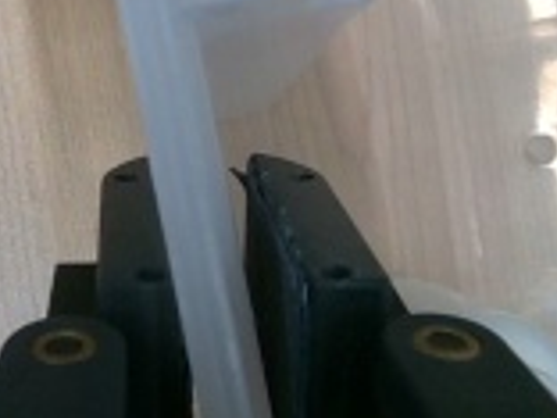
**I'd like to know which is nearer the camera: pixel (x=408, y=359) or pixel (x=444, y=248).
Options: pixel (x=408, y=359) | pixel (x=444, y=248)**
pixel (x=408, y=359)

**What depth would a depth sensor at the camera report for pixel (x=380, y=8)?
Options: 0.168 metres | 0.017 metres | 0.079 metres | 0.037 metres**
0.168 metres

**Looking at this photo, what's the depth of pixel (x=312, y=83)?
Options: 0.114 metres | 0.053 metres | 0.078 metres | 0.167 metres**
0.167 metres

**For this image, determine the depth of pixel (x=415, y=112).
Options: 0.101 metres | 0.170 metres**
0.170 metres

